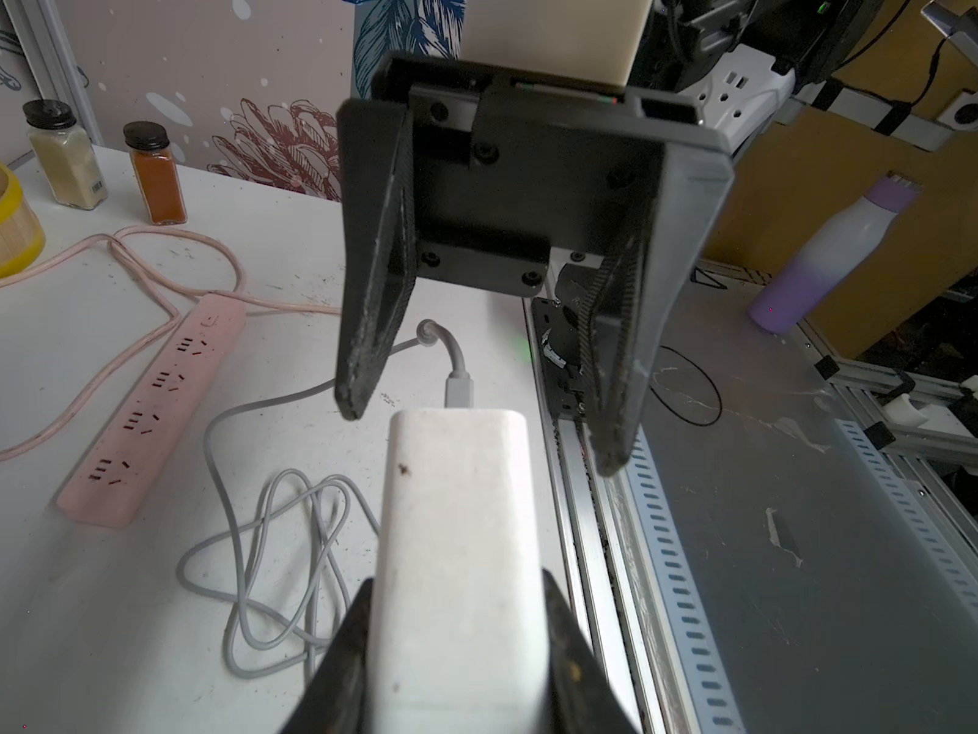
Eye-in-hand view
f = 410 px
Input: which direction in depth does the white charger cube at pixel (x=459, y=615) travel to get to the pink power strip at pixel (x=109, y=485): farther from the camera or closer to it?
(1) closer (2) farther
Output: 2
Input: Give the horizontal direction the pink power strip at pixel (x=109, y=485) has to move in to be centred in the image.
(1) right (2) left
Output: 1
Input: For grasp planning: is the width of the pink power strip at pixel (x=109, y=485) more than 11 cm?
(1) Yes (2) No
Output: 2
